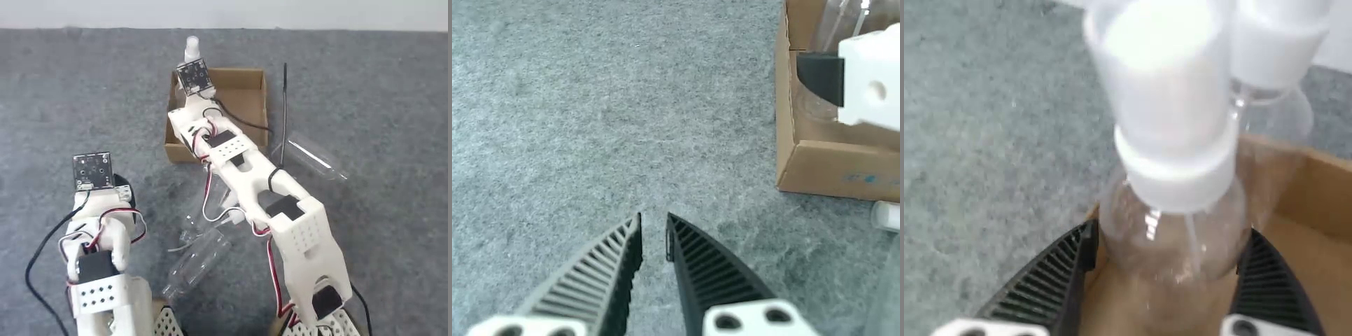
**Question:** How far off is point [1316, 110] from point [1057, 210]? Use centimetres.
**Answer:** 20.0 centimetres.

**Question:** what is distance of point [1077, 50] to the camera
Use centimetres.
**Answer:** 29.9 centimetres.

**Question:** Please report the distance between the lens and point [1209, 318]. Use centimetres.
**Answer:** 15.3 centimetres.

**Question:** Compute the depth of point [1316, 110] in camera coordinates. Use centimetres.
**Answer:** 23.6 centimetres.

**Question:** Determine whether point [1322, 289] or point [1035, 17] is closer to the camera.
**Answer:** Point [1322, 289].

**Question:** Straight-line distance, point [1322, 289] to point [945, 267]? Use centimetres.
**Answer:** 20.1 centimetres.

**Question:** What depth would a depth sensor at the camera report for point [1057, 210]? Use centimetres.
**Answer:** 19.6 centimetres.

